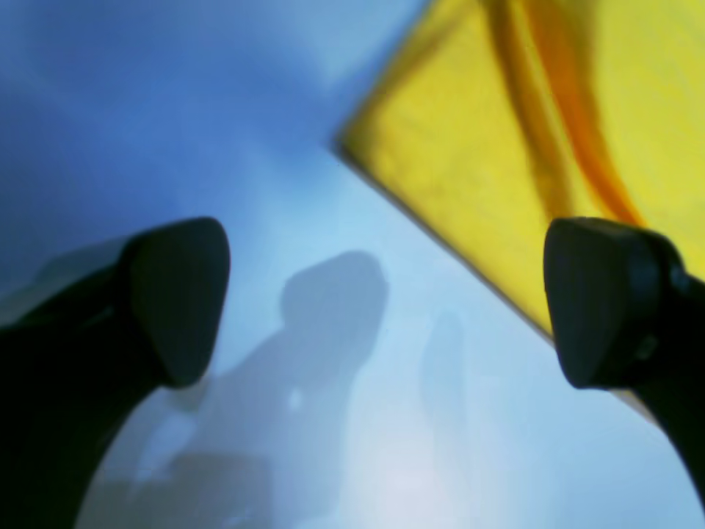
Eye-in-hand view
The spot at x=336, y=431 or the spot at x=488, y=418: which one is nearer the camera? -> Closer: the spot at x=336, y=431
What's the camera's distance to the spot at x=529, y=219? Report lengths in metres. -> 0.186 m or so.
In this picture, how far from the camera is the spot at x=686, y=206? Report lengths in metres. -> Its depth is about 0.240 m.
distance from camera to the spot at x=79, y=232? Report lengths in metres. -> Maybe 0.122 m.
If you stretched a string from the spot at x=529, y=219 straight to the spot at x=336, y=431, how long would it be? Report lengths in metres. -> Best guess: 0.129 m.
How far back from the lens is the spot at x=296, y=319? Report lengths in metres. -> It's roughly 0.141 m from the lens.
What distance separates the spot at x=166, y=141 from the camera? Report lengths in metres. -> Looks like 0.132 m.
